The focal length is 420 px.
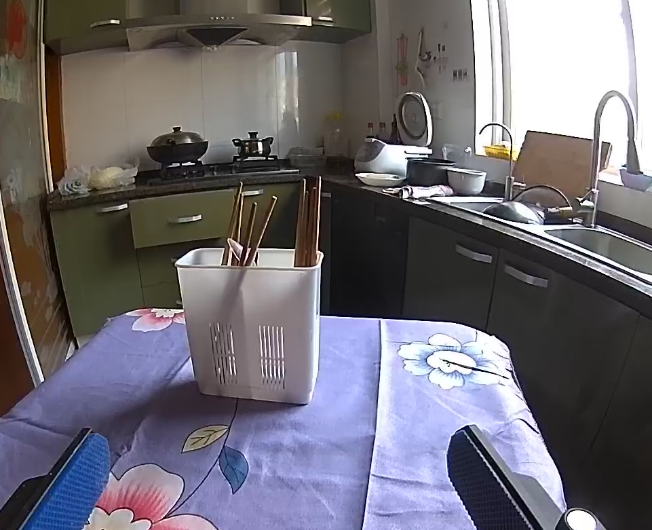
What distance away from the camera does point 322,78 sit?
255.0cm

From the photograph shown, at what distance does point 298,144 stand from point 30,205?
165.5 cm

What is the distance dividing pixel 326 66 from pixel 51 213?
188.3cm

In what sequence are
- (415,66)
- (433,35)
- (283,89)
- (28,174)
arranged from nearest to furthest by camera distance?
(28,174) → (433,35) → (415,66) → (283,89)

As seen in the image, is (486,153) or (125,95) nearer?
(486,153)

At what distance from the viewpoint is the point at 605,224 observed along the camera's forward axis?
1.163 meters

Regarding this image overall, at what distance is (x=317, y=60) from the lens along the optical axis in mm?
2499

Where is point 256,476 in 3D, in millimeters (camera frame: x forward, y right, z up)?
(335, -60, -188)

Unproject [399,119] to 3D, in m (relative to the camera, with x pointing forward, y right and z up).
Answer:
(1.968, 0.372, 0.721)

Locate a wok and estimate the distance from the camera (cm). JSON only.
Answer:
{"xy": [179, 147], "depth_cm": 196.5}

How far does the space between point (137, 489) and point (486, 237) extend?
93.7 centimetres

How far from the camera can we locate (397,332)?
61.6 cm

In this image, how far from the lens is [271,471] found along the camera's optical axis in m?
0.344

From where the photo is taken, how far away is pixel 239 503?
304 mm

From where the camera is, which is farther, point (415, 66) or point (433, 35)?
point (415, 66)

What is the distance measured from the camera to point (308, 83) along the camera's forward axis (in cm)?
252.4

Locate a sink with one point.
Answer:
[610, 252]

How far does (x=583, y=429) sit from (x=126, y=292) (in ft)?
6.412

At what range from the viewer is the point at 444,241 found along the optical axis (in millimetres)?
1170
